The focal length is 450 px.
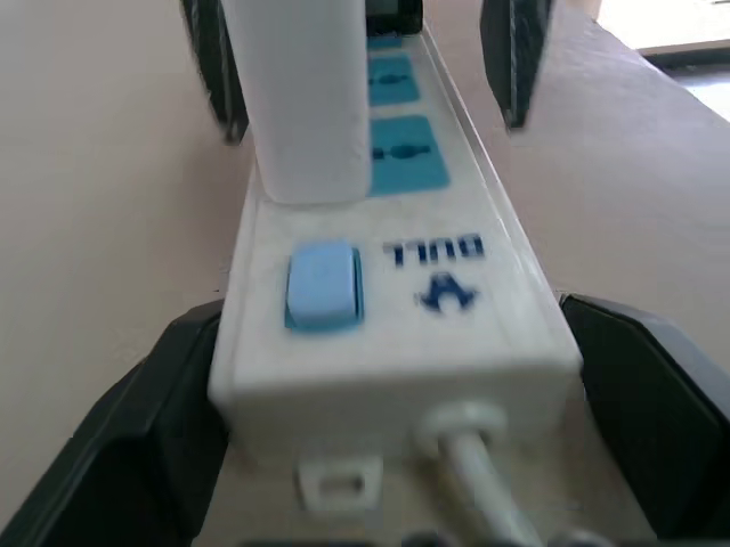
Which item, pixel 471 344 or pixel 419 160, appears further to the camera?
pixel 419 160

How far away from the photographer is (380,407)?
2.81 inches

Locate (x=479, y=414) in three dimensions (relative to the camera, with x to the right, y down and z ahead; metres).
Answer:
(0.019, 0.023, 0.073)

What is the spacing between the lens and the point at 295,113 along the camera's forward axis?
0.085 meters

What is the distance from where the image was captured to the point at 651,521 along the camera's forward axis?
0.070m

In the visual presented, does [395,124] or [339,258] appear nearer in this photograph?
[339,258]

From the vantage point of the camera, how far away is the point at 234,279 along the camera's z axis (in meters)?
0.080

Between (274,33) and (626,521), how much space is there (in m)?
0.103

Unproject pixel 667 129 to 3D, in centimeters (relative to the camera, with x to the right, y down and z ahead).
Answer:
(11.7, -5.7, 17.1)

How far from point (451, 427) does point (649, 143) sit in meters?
0.150

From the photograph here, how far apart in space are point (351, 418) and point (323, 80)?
0.059 meters

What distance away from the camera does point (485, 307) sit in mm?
74

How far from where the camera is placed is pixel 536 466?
0.280 feet

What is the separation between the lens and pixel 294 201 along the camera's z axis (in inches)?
3.74

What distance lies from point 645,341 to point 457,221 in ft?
0.126

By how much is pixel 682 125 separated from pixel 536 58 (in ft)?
0.346

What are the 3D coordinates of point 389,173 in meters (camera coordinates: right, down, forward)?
(0.005, -0.023, 0.101)

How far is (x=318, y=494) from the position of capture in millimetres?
80

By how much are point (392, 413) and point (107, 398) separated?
0.043m

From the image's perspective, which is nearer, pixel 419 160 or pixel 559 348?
pixel 559 348

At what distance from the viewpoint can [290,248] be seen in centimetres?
8.4
